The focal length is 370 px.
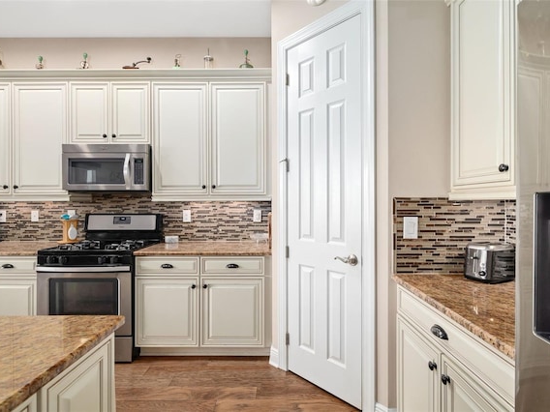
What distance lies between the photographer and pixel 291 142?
2741 millimetres

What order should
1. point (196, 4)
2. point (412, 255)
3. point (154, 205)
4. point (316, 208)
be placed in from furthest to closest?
point (154, 205), point (196, 4), point (316, 208), point (412, 255)

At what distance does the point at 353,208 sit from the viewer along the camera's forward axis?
7.41ft

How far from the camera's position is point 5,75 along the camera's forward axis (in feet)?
11.2

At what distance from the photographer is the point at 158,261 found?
3047mm

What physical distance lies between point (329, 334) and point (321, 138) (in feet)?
4.27

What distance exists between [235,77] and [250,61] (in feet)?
1.51

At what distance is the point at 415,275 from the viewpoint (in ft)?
6.46

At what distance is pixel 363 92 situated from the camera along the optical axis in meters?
2.18

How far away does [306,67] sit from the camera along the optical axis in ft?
8.64

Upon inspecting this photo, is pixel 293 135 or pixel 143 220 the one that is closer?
pixel 293 135

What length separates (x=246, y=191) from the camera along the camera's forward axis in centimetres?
337

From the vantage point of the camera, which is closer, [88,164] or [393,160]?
[393,160]

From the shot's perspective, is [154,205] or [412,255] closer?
[412,255]

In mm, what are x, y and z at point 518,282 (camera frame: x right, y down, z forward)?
(504, 159, 761)

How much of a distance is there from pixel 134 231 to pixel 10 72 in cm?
180

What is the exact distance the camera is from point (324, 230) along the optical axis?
2.47 meters

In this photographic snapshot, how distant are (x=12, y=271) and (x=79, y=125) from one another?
137 centimetres

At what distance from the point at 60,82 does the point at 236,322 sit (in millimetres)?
2675

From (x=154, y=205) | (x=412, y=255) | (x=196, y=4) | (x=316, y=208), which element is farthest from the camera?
(x=154, y=205)

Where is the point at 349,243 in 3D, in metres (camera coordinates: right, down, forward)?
(0.46, 0.23, 2.28)

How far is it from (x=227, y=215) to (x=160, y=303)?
1049 mm

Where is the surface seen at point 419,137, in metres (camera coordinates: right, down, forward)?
(0.78, -0.37, 1.99)
